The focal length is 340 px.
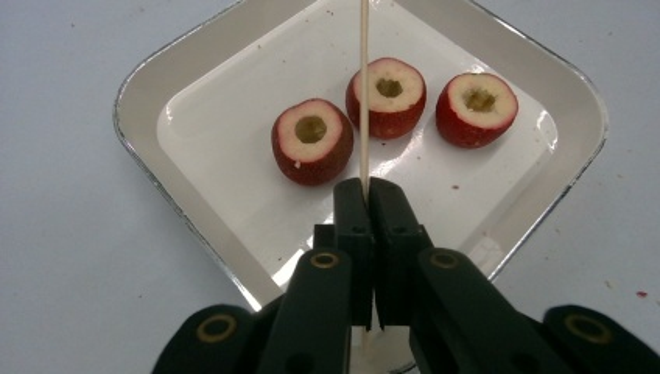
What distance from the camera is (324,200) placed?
0.13 meters

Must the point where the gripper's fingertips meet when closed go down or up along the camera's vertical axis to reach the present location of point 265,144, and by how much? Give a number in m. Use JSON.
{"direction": "up", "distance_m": 0.025}

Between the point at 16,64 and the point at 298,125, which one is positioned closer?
the point at 298,125

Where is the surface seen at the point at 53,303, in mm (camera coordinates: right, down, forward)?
(-98, 41, 119)

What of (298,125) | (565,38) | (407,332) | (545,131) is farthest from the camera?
(565,38)

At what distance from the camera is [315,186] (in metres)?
0.13

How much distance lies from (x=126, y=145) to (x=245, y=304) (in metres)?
0.07

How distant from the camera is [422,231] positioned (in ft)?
0.26

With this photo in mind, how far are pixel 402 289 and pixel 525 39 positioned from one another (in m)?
0.13

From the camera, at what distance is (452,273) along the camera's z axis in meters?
0.06

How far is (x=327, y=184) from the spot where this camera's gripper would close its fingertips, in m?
0.02

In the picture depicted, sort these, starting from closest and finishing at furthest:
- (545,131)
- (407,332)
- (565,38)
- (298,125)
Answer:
(407,332), (298,125), (545,131), (565,38)

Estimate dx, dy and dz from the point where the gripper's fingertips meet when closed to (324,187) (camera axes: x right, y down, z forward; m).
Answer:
(-0.012, -0.007, 0.019)

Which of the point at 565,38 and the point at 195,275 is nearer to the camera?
the point at 195,275

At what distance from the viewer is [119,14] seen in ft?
0.56

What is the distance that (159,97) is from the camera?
0.14 meters

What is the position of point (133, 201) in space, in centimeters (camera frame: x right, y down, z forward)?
(-7.8, 0.6, 13.3)

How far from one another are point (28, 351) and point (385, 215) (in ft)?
0.42

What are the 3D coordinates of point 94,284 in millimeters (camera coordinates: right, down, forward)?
(-85, 35, 121)

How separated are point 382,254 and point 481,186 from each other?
0.07 m

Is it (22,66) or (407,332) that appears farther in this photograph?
(22,66)

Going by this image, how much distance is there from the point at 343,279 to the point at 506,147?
109mm

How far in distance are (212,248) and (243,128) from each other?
57 mm

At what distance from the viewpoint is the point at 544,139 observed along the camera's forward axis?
0.463 feet

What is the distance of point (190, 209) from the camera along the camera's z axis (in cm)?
11.9

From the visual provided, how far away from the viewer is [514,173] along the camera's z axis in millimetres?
135

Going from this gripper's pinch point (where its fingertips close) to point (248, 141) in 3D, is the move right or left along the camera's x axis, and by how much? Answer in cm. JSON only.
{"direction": "left", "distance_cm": 4.4}
